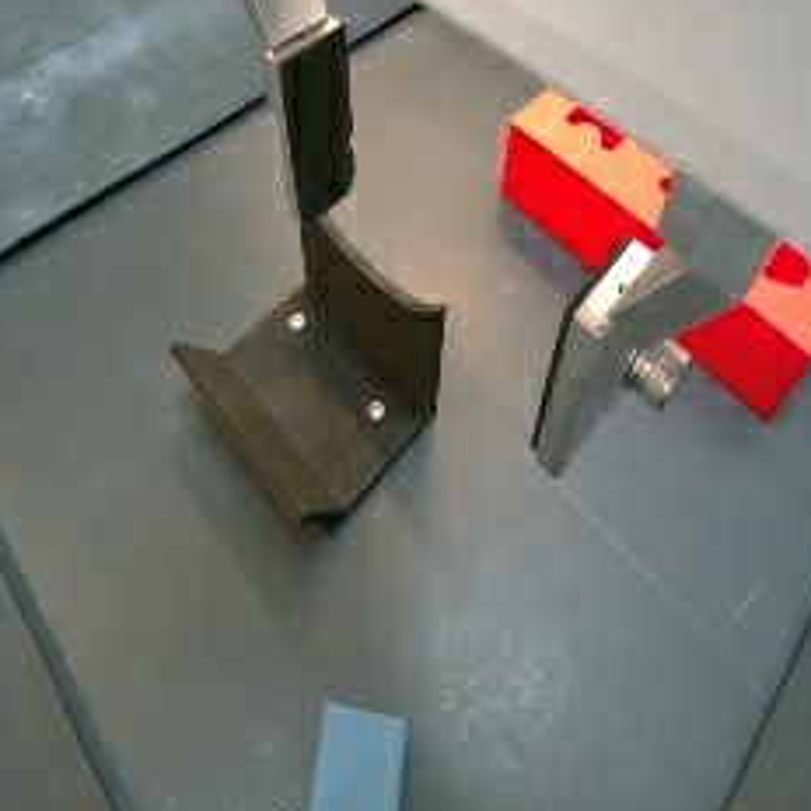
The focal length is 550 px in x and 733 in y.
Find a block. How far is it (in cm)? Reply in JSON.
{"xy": [354, 802], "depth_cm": 22.8}
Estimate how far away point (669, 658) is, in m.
0.28
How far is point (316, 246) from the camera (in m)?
0.35
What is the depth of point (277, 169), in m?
0.45
